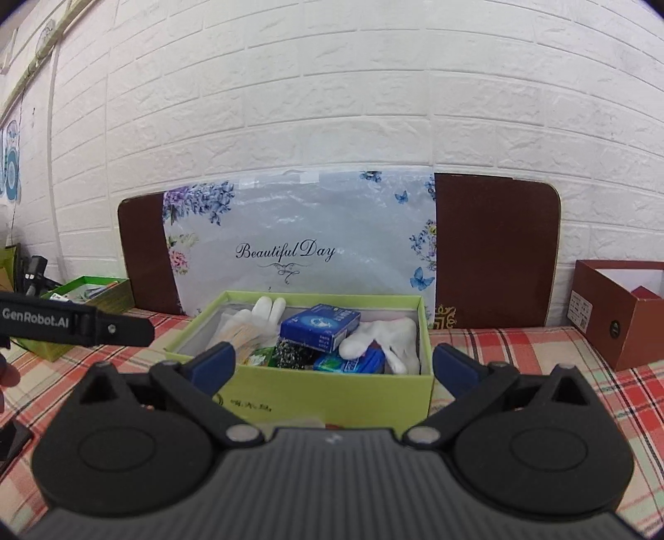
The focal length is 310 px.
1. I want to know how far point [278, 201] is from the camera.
46.8cm
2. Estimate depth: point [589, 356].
31.6cm
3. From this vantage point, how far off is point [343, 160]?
45.2cm
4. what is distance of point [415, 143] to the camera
42.3cm
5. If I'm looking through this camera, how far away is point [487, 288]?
43.8cm
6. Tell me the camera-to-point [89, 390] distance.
6.2cm
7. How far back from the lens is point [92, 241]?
62.5cm
